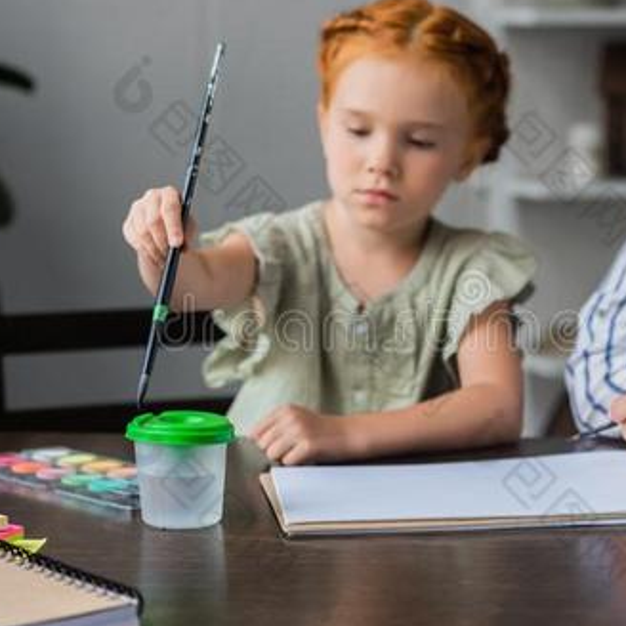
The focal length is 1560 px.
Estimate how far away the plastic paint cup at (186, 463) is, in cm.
121.4
